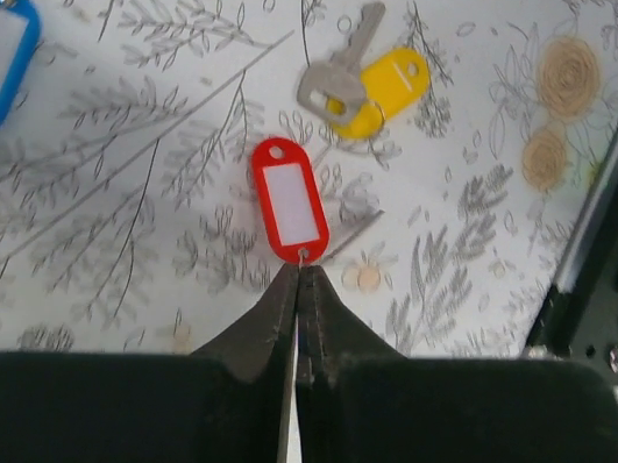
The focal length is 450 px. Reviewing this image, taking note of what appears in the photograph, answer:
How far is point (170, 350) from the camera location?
16.7 centimetres

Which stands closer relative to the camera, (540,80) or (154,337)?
(154,337)

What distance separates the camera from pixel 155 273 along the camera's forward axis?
0.162m

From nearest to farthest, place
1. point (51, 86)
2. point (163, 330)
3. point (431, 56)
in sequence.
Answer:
1. point (51, 86)
2. point (163, 330)
3. point (431, 56)

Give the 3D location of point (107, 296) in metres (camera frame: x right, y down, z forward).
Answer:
(-0.070, 0.023, 0.158)

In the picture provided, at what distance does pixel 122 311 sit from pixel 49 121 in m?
0.069

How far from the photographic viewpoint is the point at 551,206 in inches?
8.55

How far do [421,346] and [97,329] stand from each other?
0.133 metres

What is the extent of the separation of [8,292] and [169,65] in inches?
3.67

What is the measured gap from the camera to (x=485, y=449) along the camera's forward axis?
0.098 ft

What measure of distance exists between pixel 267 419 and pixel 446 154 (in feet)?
0.547

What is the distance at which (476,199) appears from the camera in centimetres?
20.3

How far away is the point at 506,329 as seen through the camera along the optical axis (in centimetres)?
21.7

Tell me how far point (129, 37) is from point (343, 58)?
0.078 m

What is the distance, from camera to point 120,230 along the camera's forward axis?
15.7 centimetres

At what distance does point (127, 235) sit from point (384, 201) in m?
0.101

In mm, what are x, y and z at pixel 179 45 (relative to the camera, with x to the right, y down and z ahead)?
(-45, -65, 156)

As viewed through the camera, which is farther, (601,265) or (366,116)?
(601,265)

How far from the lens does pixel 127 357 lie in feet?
0.111

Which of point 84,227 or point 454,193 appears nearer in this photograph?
point 84,227

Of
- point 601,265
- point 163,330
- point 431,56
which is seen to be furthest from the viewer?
point 601,265

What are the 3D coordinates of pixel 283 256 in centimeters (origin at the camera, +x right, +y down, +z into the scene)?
(-0.9, 0.9, 16.8)

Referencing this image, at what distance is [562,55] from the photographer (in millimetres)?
210
